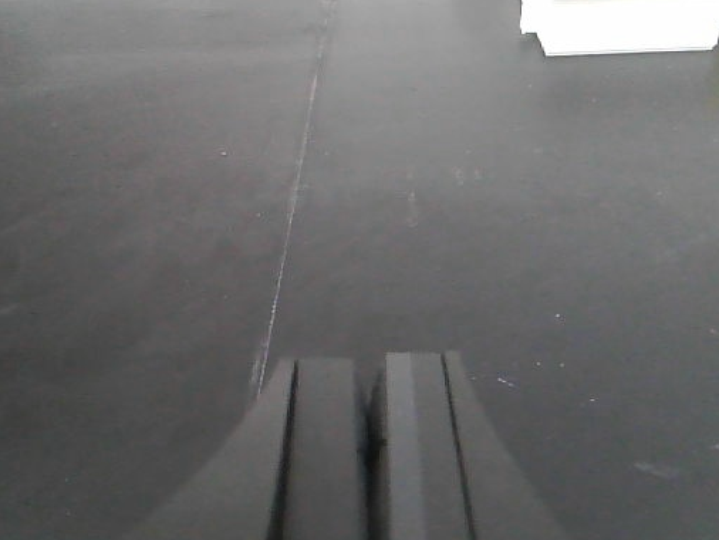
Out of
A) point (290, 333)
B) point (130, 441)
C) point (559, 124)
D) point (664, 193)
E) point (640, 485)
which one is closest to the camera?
point (640, 485)

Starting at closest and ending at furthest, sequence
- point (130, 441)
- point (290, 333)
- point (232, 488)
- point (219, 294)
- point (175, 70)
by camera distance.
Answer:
1. point (232, 488)
2. point (130, 441)
3. point (290, 333)
4. point (219, 294)
5. point (175, 70)

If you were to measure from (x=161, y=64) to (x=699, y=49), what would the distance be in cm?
42.7

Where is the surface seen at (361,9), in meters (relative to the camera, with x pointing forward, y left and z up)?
(0.649, -0.002, 0.245)

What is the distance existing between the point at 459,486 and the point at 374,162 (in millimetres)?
367

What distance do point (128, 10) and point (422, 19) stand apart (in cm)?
28.6

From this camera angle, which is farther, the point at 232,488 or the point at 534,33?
the point at 534,33

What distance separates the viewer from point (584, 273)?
0.346 metres

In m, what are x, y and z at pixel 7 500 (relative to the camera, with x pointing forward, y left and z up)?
(0.267, 0.128, -0.084)

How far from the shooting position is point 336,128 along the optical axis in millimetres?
476

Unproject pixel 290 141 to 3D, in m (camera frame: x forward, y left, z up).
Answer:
(0.465, 0.046, 0.086)

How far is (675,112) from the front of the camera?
46.4 centimetres

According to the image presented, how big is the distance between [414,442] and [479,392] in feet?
0.683

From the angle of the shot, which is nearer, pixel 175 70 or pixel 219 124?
pixel 219 124

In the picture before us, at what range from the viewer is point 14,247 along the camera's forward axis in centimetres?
38.8

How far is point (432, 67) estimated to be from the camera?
0.542 metres

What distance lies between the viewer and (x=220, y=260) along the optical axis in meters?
0.370

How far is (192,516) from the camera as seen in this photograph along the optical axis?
7.7cm

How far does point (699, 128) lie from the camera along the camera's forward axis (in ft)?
1.461

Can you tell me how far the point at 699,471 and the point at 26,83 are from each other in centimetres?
53.3

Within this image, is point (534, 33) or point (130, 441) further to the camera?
point (534, 33)

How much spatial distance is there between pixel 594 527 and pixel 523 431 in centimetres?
4.3

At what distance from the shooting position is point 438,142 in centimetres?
45.2
